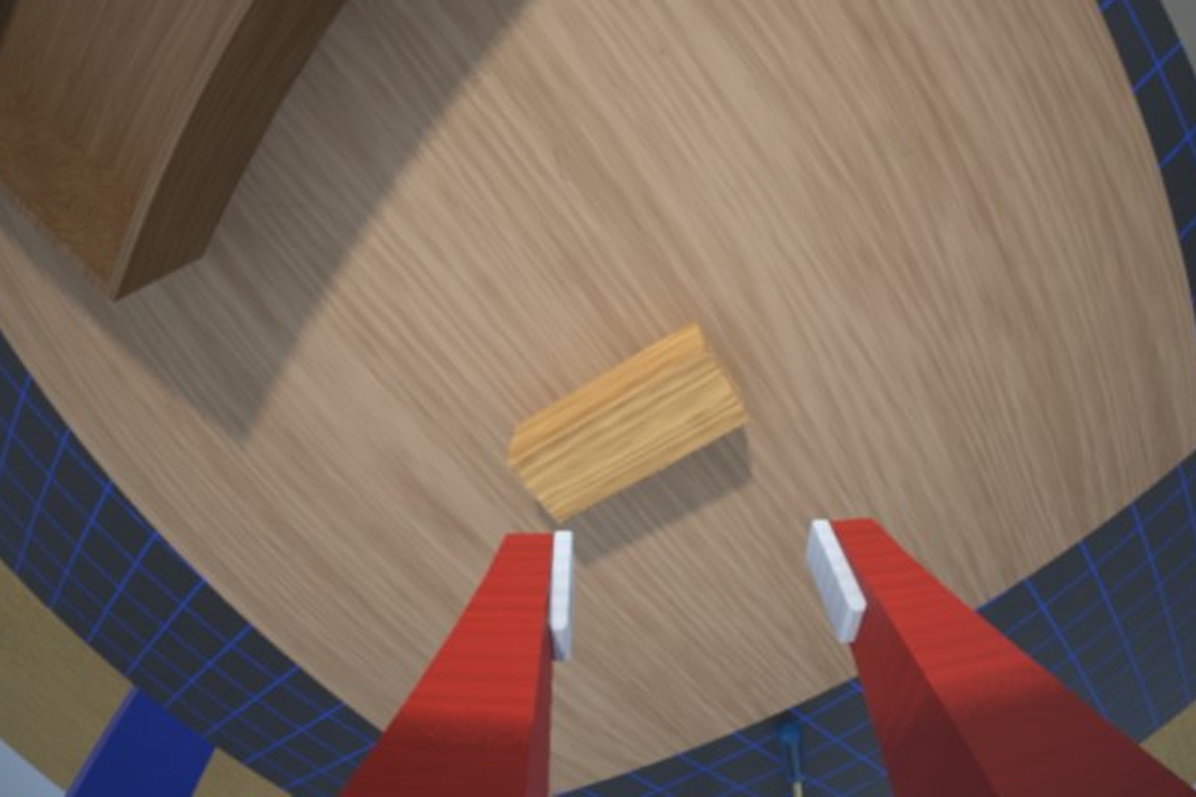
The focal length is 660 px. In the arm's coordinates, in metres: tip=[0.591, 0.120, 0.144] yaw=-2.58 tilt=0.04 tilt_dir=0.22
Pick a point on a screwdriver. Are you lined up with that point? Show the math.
Screwdriver: at (792, 754)
Spot straight below the gripper: (649, 252)
Error right in the picture ~ 0.077 m
Error up in the picture ~ -0.254 m
Picture right, in the arm's axes = (cos(yaw), sin(yaw)) = (cos(-2.58), sin(-2.58)) = (-0.846, -0.533)
Picture up, in the arm's axes = (-sin(yaw), cos(yaw)) = (0.533, -0.846)
Move = error right * picture right + error up * picture up = 0.077 * (-0.846, -0.533) + (-0.254) * (0.533, -0.846) = (-0.201, 0.174) m
Target = tip + move = (0.591, 0.120) + (-0.201, 0.174) = (0.390, 0.294) m
Length of the move = sqrt((-0.201)**2 + 0.174**2) = 0.266 m
Lined up (within 0.02 m)? 0.266 >= 0.02, so no
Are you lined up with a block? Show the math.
Block: at (627, 423)
Spot straight below the gripper: (649, 252)
Error right in the picture ~ -0.007 m
Error up in the picture ~ -0.047 m
Picture right, in the arm's axes = (cos(yaw), sin(yaw)) = (cos(-2.58), sin(-2.58)) = (-0.846, -0.533)
Picture up, in the arm's axes = (-sin(yaw), cos(yaw)) = (0.533, -0.846)
Move = error right * picture right + error up * picture up = -0.007 * (-0.846, -0.533) + (-0.047) * (0.533, -0.846) = (-0.019, 0.043) m
Target = tip + move = (0.591, 0.120) + (-0.019, 0.043) = (0.572, 0.163) m
Length of the move = sqrt((-0.019)**2 + 0.043**2) = 0.047 m
Lined up (within 0.02 m)? 0.047 >= 0.02, so no
